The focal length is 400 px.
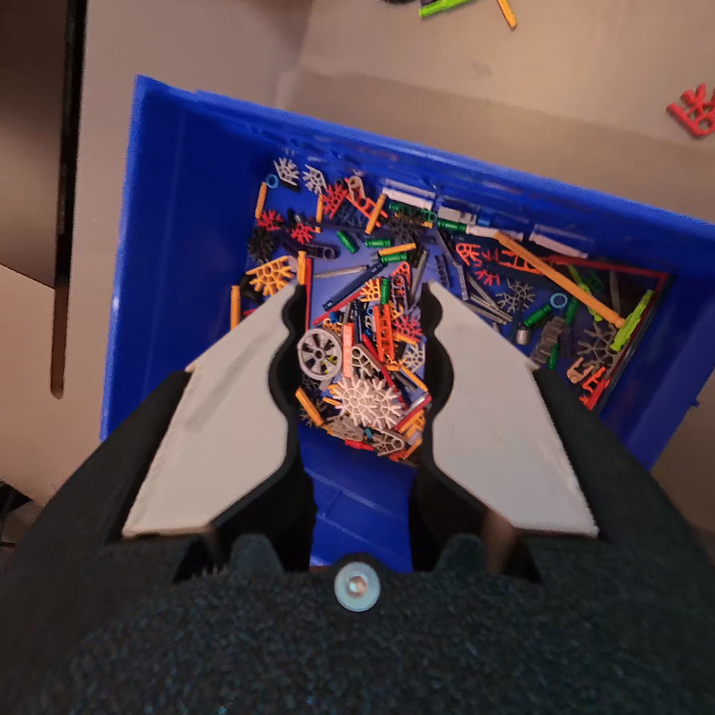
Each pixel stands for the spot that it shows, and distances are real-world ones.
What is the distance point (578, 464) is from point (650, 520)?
1.2 centimetres

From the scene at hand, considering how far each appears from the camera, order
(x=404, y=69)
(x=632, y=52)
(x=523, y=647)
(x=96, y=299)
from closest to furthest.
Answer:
(x=523, y=647), (x=632, y=52), (x=404, y=69), (x=96, y=299)

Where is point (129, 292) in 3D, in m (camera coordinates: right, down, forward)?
(-0.129, -0.038, 0.229)

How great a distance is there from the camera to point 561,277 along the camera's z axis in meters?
0.222

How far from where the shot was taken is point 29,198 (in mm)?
368

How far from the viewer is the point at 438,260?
25.2 cm

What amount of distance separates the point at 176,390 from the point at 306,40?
0.871ft

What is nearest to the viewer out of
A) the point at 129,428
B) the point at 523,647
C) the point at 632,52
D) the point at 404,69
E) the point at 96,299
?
the point at 523,647

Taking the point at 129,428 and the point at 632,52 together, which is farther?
the point at 632,52

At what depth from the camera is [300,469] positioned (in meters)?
0.080

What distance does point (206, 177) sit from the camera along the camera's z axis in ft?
0.779

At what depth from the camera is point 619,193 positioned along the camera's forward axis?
0.214 m

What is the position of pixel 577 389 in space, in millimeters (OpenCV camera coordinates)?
(133, 19, 243)

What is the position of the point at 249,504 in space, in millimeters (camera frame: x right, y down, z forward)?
(-17, 23, 67)

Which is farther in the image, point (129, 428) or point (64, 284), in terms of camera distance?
point (64, 284)

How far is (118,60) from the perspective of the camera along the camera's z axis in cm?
29.8

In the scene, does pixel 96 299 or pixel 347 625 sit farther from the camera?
pixel 96 299

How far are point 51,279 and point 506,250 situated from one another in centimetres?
40.9

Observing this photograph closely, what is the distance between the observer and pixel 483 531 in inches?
2.61

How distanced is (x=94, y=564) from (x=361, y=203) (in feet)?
0.800

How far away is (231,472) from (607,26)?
27.4 centimetres

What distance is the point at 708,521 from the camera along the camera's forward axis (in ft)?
0.807

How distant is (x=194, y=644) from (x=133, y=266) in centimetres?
22.1
